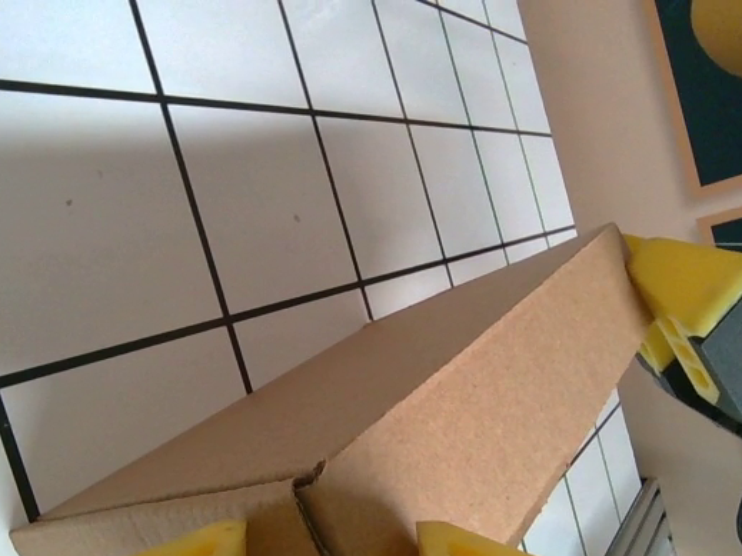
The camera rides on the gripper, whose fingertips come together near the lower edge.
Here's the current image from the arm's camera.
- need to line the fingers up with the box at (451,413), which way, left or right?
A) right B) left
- A
